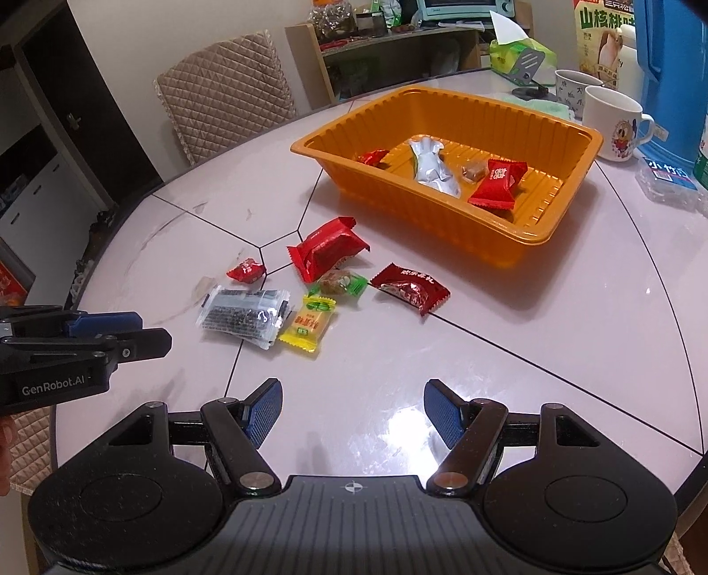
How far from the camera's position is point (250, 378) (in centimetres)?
24.9

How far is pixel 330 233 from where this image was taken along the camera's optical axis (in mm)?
274

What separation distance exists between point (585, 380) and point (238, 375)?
0.26 metres

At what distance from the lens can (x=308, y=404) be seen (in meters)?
0.23

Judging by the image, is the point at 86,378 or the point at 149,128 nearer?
the point at 86,378

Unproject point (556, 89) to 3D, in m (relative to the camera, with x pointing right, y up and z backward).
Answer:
(0.332, 0.356, -0.378)

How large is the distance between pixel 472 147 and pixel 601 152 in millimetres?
180

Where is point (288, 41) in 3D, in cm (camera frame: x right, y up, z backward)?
(-26.4, 105.6, -98.8)

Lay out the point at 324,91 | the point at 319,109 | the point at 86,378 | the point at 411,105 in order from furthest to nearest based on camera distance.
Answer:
the point at 324,91 > the point at 319,109 > the point at 411,105 > the point at 86,378

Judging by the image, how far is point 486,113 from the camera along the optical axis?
32.3 centimetres

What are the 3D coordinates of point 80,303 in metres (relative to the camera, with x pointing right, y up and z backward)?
(-0.439, 0.004, -0.394)

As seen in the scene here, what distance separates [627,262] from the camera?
225mm

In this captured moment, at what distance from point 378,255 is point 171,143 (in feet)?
4.42

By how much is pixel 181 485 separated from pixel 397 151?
42.5 cm

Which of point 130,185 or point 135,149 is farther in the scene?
point 130,185

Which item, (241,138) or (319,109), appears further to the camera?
(241,138)

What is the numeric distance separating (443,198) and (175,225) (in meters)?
0.39

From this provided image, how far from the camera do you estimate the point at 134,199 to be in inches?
93.43

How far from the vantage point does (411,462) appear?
0.614 ft

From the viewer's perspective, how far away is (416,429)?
19.9 cm

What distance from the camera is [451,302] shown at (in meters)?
0.25

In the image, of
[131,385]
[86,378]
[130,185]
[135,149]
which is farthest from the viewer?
[130,185]

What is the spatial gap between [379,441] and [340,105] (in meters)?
0.59
